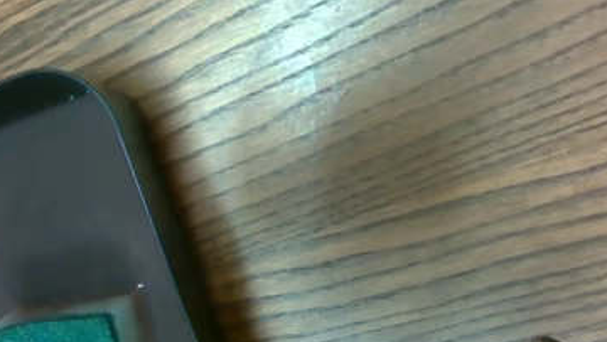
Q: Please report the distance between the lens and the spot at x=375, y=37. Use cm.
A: 19.7 cm or so.
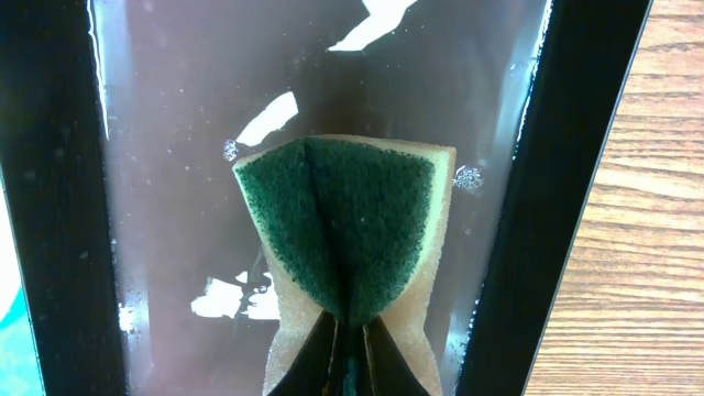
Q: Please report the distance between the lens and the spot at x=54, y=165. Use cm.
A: 12.9 cm or so.
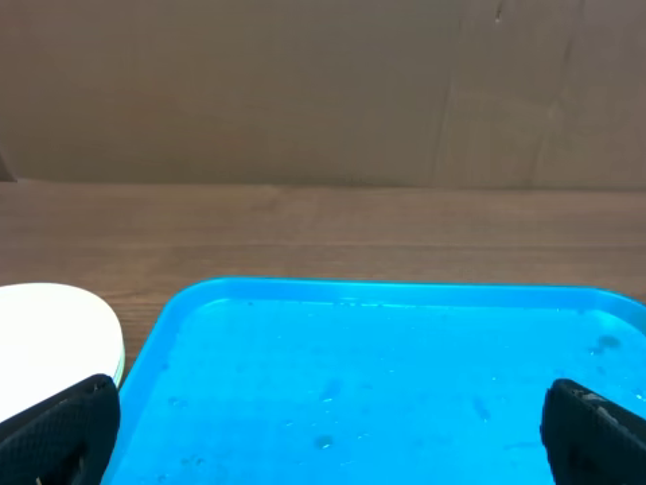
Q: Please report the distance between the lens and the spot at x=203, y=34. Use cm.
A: 54.2 cm or so.
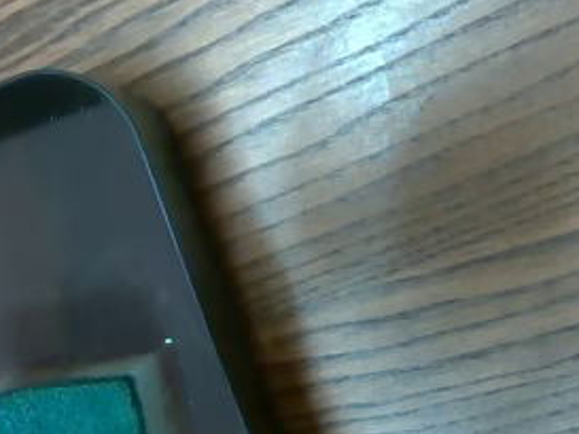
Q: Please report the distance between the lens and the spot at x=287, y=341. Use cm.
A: 22.1 cm or so.
